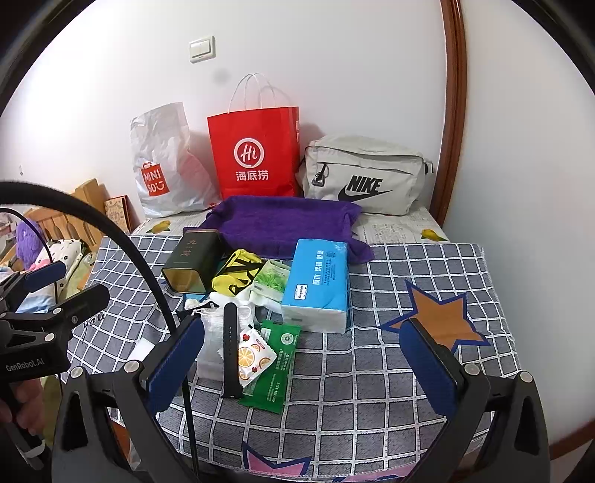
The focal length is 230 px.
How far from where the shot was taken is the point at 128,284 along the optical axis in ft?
1.279

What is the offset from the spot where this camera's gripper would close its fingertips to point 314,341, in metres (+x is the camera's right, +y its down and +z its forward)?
(0.016, 0.088, 0.178)

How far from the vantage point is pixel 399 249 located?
1.465 feet

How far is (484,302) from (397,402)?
272 millimetres

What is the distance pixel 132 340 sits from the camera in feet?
0.931

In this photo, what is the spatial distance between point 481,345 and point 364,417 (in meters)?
0.226

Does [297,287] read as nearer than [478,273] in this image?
Yes

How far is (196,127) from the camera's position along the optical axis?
0.629 metres

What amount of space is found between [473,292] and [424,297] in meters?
0.121

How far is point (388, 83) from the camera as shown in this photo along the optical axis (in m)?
0.523

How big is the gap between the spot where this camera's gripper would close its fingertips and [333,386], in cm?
17.8

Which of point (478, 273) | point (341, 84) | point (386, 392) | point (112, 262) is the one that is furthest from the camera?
point (341, 84)

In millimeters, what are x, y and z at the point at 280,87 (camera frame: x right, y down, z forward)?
(-63, -497, 557)

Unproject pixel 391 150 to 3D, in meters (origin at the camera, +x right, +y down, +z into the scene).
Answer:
(0.248, -0.284, 0.553)

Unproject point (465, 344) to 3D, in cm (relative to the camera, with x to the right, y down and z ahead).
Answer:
(25.3, 14.2, 26.8)

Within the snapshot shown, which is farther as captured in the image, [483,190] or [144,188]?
[144,188]

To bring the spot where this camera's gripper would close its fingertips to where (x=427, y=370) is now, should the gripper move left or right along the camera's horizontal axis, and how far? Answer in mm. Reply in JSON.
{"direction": "right", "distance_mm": 49}

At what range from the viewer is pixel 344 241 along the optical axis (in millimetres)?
435

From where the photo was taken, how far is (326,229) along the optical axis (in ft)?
1.731

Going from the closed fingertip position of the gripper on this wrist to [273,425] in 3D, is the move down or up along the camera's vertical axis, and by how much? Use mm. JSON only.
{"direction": "down", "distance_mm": 165}

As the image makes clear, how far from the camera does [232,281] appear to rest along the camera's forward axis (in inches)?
14.26

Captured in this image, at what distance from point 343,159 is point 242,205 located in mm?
300

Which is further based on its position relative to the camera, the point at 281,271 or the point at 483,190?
the point at 483,190

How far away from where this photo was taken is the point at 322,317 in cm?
29.7

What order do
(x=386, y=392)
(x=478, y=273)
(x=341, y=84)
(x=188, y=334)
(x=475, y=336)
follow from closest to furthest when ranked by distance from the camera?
(x=188, y=334), (x=386, y=392), (x=475, y=336), (x=478, y=273), (x=341, y=84)

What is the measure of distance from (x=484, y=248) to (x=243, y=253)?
0.645 metres

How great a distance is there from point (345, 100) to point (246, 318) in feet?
2.131
